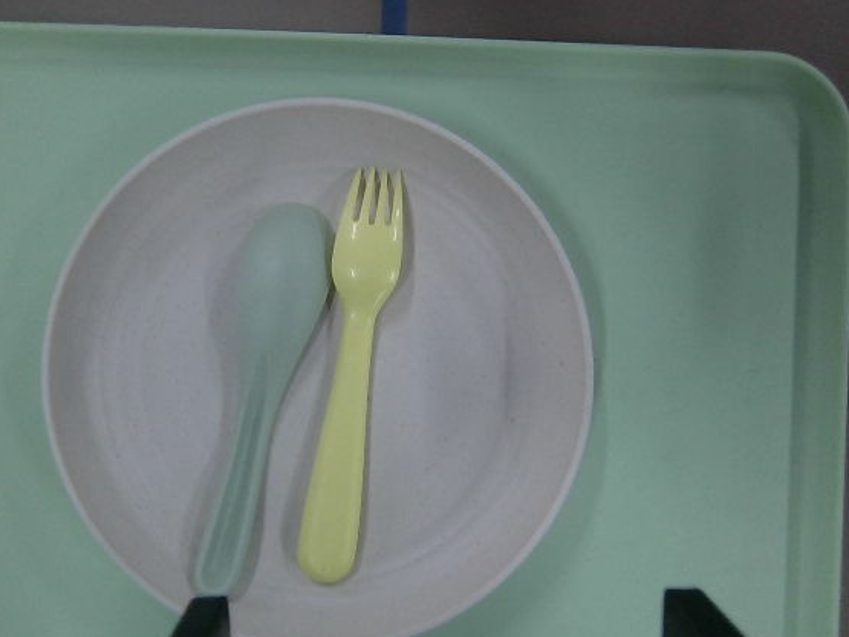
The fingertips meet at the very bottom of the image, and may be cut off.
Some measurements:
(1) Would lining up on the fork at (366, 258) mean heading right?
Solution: No.
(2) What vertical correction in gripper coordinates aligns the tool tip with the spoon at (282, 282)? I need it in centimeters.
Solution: Up 7.3 cm.
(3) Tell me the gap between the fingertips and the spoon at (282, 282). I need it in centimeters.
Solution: 14.6 cm.
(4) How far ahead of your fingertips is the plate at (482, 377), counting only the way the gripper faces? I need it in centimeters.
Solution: 12.4 cm.
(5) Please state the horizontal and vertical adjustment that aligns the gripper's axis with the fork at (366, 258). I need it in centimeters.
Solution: Left 2.2 cm / up 8.2 cm.
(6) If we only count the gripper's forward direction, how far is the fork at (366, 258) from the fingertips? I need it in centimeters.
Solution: 12.0 cm.
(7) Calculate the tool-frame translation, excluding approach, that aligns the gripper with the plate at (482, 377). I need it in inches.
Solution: Right 0.9 in / up 1.4 in.
